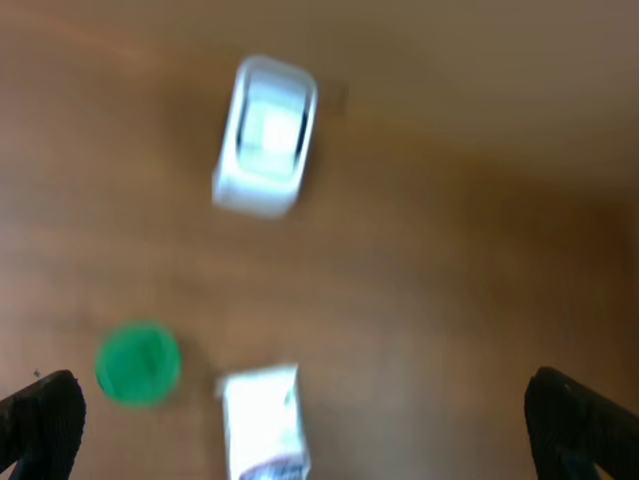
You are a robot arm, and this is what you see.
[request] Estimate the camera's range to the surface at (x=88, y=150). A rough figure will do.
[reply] About 18 in.
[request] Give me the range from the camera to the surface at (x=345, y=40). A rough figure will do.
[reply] I'd say 19 in.
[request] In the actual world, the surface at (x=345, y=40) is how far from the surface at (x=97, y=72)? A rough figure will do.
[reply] approx 11 in
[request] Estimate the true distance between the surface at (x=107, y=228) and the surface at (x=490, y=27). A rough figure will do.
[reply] Best guess: 17 in.
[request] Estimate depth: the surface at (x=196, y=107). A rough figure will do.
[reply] That's 20 in.
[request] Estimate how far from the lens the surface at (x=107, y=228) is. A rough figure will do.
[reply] Depth: 17 in.
